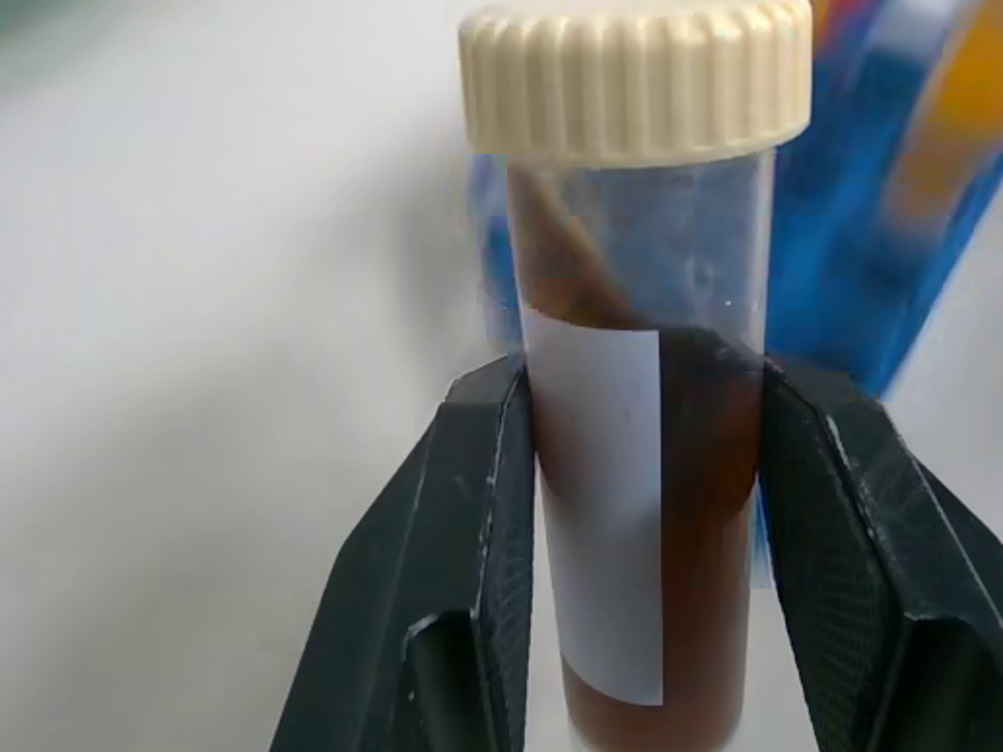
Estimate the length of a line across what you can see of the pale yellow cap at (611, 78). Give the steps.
True size ≈ 3.4 cm
Edges: (465, 88), (810, 66)
Apparent size = √((810 − 465)² + (88 − 66)²) = 346 px
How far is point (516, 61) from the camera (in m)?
0.069
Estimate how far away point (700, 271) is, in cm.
7.5
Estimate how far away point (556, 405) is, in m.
0.083
